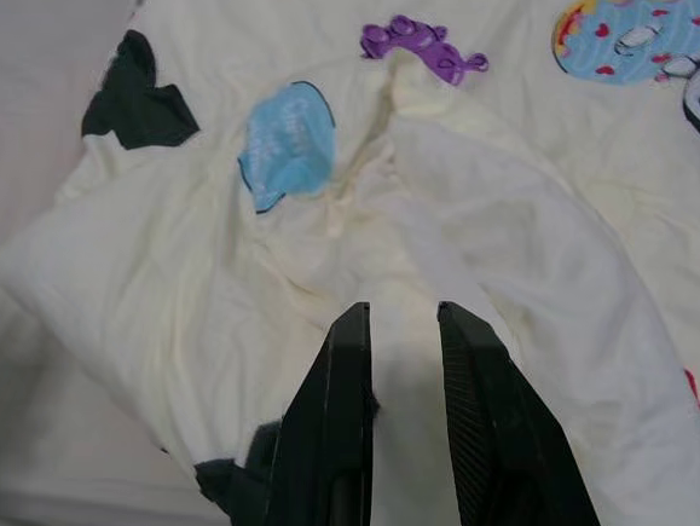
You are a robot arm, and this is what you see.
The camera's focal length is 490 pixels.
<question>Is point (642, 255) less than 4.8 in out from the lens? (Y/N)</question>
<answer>N</answer>
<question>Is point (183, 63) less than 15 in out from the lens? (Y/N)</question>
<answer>Y</answer>
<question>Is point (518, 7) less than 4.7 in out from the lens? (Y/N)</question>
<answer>N</answer>
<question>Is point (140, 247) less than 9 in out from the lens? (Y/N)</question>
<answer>Y</answer>
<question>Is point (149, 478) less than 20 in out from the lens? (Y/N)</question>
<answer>Y</answer>
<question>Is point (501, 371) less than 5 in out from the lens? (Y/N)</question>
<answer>Y</answer>
